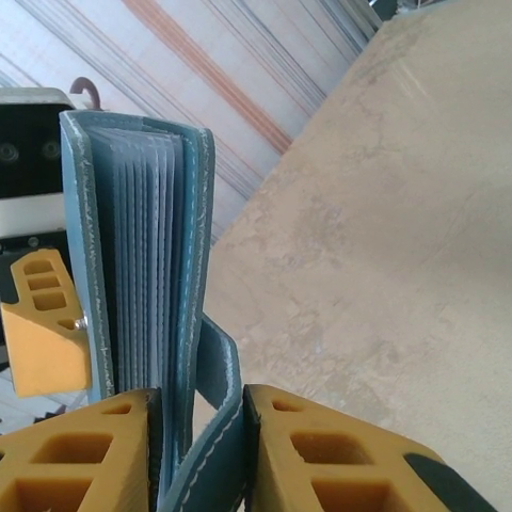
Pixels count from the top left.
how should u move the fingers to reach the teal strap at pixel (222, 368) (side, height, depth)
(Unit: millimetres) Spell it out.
right by four millimetres, then up by nine millimetres, then forward by two millimetres
